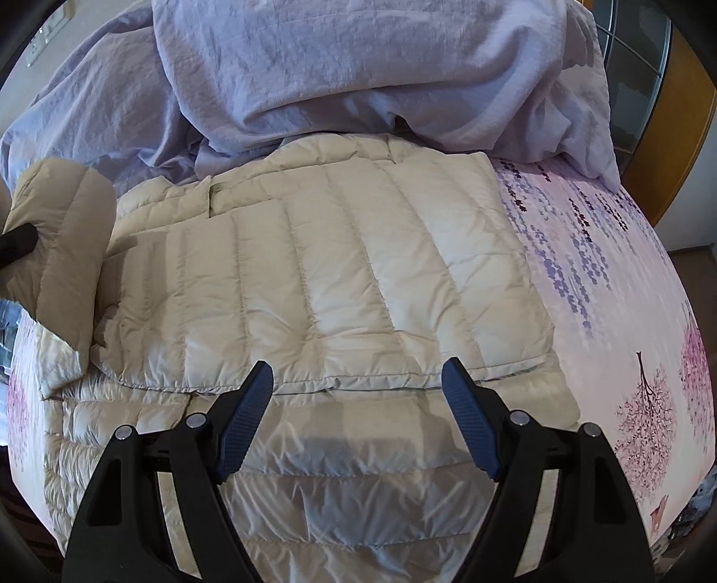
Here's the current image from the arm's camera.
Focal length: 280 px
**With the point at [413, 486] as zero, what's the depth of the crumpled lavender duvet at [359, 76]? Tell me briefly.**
The gap is 3.4 in.

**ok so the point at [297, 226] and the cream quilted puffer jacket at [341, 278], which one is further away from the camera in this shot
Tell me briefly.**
The point at [297, 226] is the more distant one.

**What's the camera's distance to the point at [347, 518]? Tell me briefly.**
Around 4.3 in.

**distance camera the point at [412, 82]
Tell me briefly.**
The depth is 8.4 in.

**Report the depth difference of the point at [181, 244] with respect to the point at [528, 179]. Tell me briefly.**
Approximately -2.3 in.

